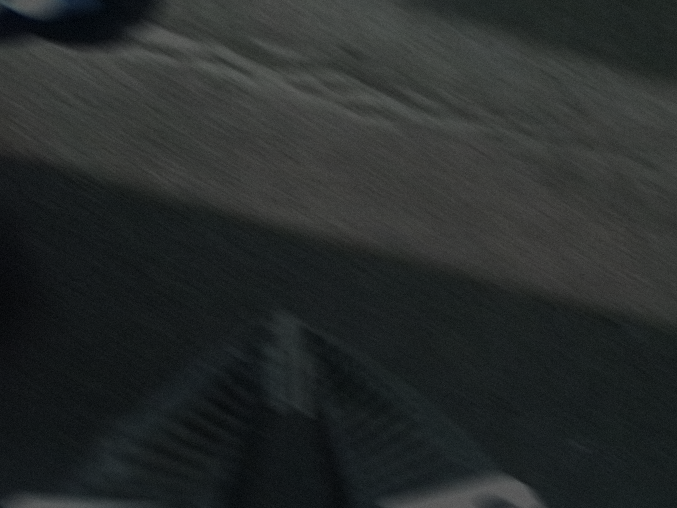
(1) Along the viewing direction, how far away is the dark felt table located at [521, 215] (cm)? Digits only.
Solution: 21.2
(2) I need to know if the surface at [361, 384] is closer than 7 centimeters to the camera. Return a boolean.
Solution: false
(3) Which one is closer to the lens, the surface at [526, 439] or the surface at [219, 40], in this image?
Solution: surface at [219, 40]
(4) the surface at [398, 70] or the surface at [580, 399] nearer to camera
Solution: surface at [398, 70]
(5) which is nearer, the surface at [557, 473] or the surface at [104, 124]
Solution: surface at [104, 124]
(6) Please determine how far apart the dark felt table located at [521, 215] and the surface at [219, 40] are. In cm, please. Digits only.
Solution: 12.4
